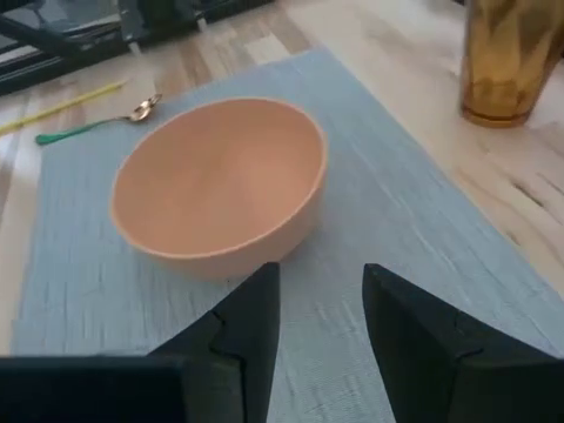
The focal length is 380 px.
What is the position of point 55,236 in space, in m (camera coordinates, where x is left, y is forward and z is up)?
(0.191, 0.320, -0.021)

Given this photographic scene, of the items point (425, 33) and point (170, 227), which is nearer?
point (170, 227)

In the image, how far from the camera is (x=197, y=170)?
0.984 feet

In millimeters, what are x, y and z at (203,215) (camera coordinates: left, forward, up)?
(59, 290, -3)

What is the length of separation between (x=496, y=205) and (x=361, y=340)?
13.9 centimetres

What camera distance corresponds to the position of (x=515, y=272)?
0.760 feet

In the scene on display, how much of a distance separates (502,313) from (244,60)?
37.7cm

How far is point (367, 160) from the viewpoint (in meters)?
0.31

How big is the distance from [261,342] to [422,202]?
233mm

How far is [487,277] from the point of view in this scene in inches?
9.15

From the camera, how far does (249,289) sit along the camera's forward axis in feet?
0.28

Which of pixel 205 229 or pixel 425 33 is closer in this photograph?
pixel 205 229

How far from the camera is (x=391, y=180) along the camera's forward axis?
0.972ft

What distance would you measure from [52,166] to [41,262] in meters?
0.12

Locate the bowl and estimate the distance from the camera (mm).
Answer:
(222, 182), 304 mm

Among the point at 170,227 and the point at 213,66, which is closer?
the point at 170,227

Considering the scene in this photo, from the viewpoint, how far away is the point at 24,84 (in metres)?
0.49

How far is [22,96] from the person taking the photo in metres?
0.49
